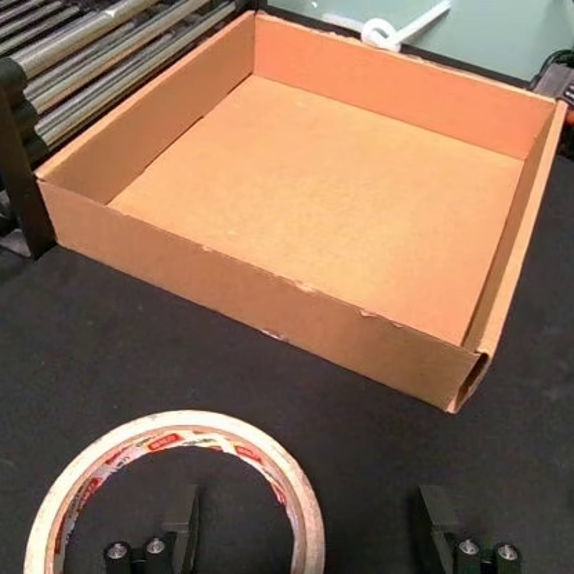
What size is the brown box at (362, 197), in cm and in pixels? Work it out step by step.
Physical size ≈ 20.0 cm
Edge pixels: (129, 98), (520, 264)
Size in the image = √((520 − 129)² + (264 − 98)²) = 425 px
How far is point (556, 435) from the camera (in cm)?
21.2
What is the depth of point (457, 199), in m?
0.30
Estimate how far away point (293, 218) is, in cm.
28.0
